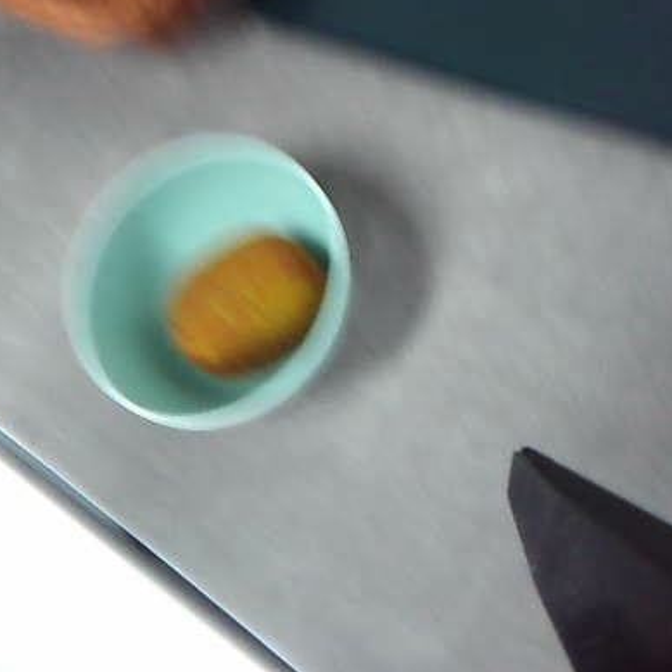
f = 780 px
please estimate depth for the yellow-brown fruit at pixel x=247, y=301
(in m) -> 0.311 meters
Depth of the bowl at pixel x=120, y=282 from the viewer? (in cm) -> 34.6 centimeters
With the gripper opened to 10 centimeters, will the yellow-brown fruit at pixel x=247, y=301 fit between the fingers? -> yes
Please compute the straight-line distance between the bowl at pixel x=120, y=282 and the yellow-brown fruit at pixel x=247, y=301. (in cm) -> 6.7 centimeters
